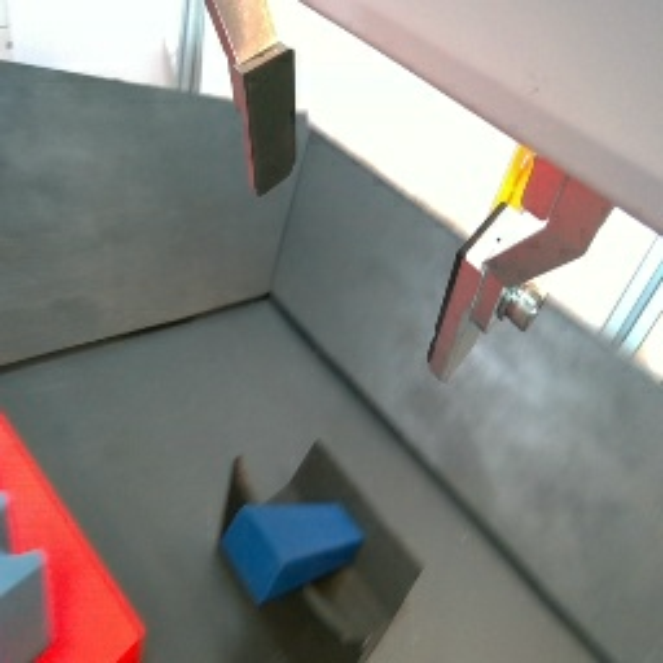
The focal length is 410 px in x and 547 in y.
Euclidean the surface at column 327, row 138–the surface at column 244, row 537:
52cm.
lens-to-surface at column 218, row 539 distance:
31cm.
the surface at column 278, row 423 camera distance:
42cm.
